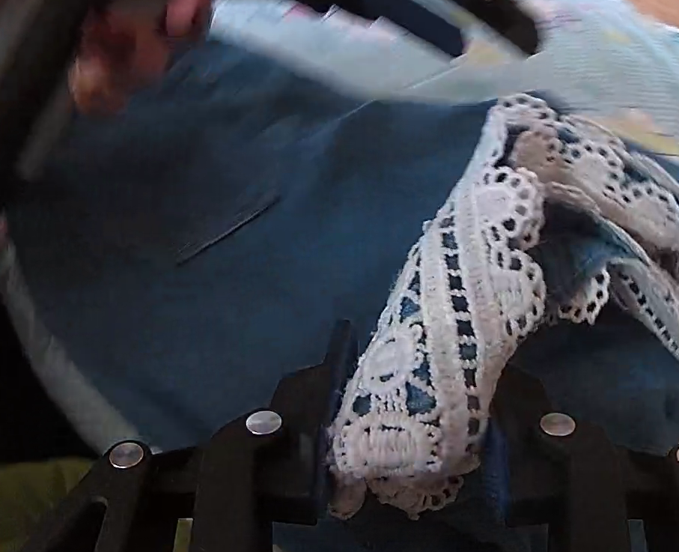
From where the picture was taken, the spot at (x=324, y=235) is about 6.9 inches away.
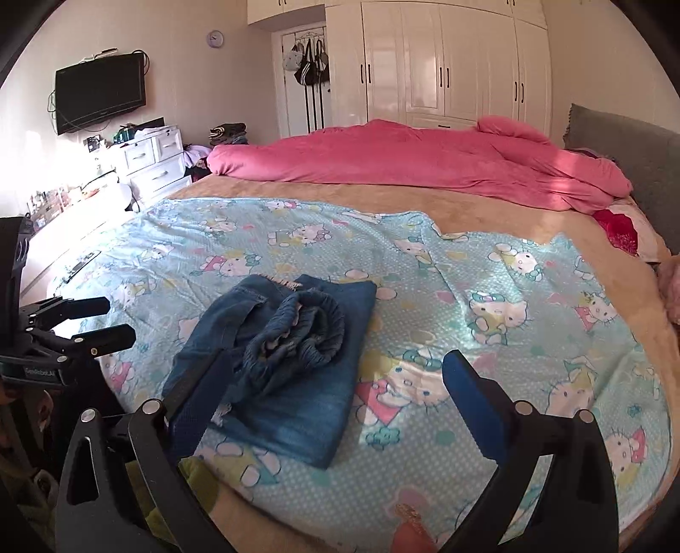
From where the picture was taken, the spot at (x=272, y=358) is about 8.2 inches away.
